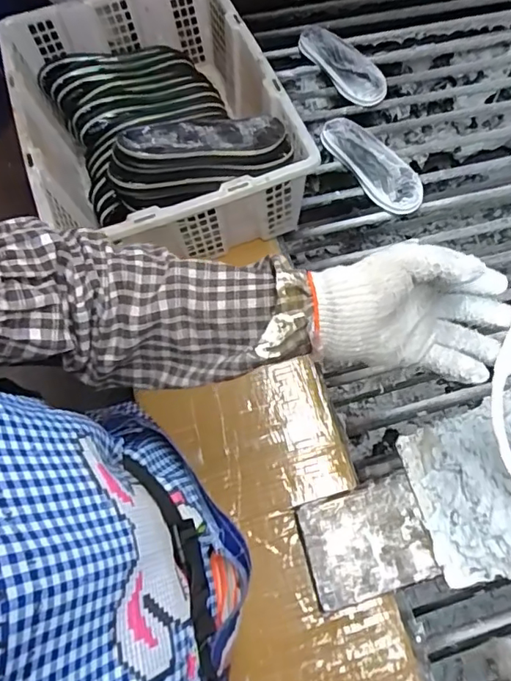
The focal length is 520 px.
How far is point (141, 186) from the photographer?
2.124 feet

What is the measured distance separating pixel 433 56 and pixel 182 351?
1.030 m

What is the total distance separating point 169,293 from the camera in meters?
0.411

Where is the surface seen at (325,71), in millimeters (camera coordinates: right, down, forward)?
(146, -552, 1009)

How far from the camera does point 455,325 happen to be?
0.448m

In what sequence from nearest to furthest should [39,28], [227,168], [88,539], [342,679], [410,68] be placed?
[88,539] → [342,679] → [227,168] → [39,28] → [410,68]

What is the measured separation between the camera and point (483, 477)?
562 mm

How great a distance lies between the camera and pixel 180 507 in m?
0.449

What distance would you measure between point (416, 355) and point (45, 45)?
2.736ft

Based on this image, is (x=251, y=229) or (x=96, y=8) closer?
(x=251, y=229)

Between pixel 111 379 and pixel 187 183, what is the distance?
1.020 feet

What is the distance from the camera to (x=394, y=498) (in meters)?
0.610

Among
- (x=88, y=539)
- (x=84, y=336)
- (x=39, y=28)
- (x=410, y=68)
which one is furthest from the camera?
(x=410, y=68)

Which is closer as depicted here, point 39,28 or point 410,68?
point 39,28

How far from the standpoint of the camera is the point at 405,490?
2.007ft

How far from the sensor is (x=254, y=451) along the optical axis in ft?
2.202

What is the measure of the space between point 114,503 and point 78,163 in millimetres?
708

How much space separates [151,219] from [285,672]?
522 mm

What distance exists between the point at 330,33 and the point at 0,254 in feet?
3.345

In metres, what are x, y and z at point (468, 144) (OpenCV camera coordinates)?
(0.556, -0.512, 1.268)

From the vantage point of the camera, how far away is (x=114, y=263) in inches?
16.39

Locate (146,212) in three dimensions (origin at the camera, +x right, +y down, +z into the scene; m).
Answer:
(-0.128, -0.159, 0.635)

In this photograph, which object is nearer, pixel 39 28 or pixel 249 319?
pixel 249 319
